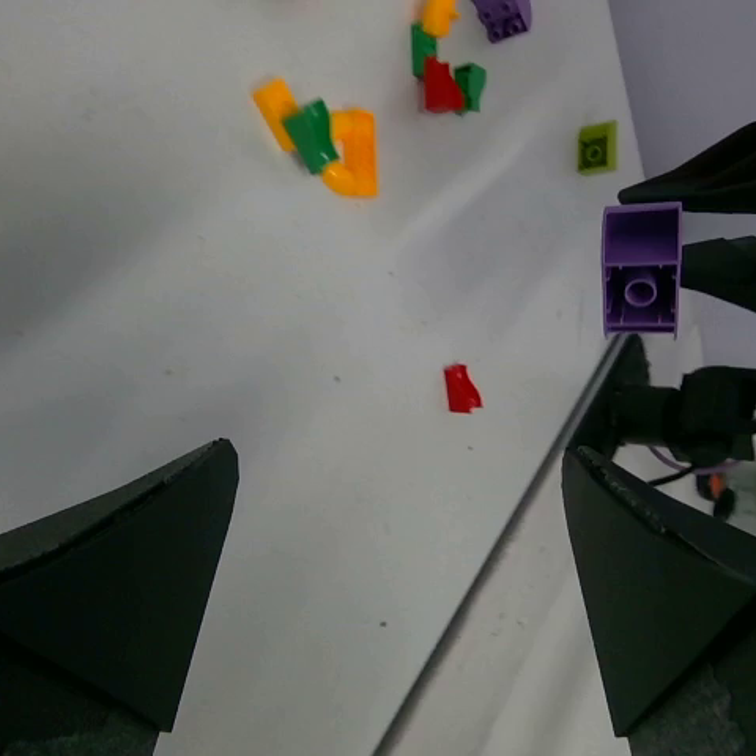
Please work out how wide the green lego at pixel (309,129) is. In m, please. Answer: 0.020
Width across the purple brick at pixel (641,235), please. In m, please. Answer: 0.031
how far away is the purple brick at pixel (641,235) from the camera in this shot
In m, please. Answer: 0.253
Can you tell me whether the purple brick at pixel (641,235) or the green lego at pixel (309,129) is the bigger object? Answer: purple brick
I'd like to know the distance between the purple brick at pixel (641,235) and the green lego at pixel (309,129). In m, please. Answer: 0.167
